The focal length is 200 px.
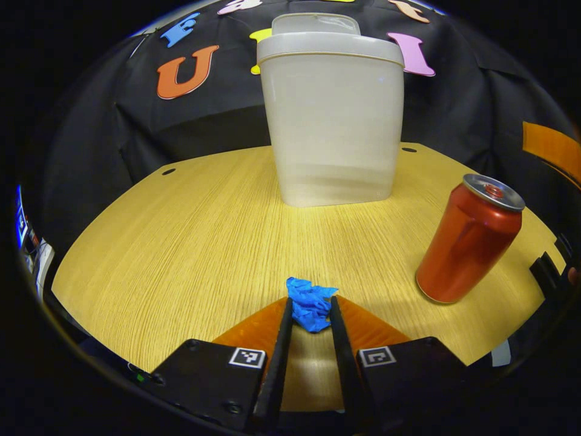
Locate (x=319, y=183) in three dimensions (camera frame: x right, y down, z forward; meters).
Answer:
(0.037, -0.053, 0.250)

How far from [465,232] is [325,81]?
0.21 meters

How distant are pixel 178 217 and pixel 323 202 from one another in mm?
241

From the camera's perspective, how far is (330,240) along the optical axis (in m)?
0.21

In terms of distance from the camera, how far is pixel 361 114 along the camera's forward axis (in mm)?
186

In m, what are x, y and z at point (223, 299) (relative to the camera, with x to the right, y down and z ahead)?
(-0.066, 0.086, 0.160)

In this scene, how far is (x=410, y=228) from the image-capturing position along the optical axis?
0.21 meters

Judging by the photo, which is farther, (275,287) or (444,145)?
(444,145)

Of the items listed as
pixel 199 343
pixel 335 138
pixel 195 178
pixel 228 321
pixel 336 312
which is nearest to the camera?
pixel 199 343

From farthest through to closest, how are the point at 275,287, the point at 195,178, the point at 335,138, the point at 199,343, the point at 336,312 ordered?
the point at 195,178 → the point at 335,138 → the point at 275,287 → the point at 336,312 → the point at 199,343

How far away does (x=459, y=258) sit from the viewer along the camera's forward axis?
0.10 m

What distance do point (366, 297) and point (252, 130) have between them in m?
0.66

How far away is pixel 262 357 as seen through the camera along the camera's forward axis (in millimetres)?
64

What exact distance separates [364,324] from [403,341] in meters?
0.03

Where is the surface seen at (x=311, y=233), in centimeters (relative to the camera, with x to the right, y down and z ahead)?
(2.5, 2.1, 22.8)

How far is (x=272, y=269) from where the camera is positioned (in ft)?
0.62

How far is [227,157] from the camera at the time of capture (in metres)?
0.58

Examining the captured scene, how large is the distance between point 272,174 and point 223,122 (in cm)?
40.0

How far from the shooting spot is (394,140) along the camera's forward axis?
0.682 feet

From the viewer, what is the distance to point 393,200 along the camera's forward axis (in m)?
0.27

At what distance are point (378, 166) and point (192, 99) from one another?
72.3cm

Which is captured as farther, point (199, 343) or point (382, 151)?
point (382, 151)

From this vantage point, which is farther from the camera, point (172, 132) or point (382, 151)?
point (172, 132)
